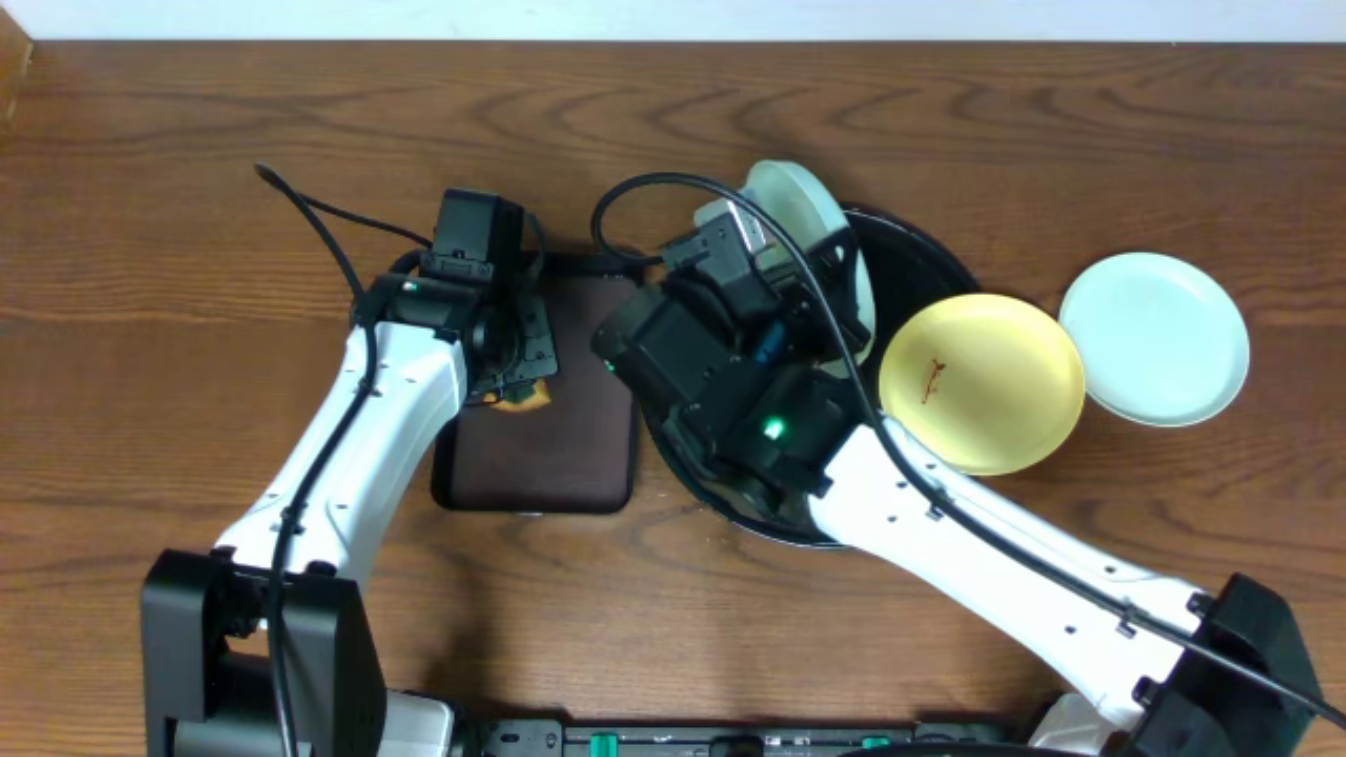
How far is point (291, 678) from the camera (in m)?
0.424
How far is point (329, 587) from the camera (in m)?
0.426
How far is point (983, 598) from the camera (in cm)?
46.3
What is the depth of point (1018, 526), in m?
0.456
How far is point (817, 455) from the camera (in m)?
0.501
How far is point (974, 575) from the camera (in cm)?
45.4
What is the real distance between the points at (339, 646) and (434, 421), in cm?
16.7
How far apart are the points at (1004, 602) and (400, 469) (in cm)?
31.7
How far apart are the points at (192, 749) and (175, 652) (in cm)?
5.0
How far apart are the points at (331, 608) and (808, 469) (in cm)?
23.9
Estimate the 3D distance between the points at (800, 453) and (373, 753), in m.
0.266
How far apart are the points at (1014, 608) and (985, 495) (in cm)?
5.6
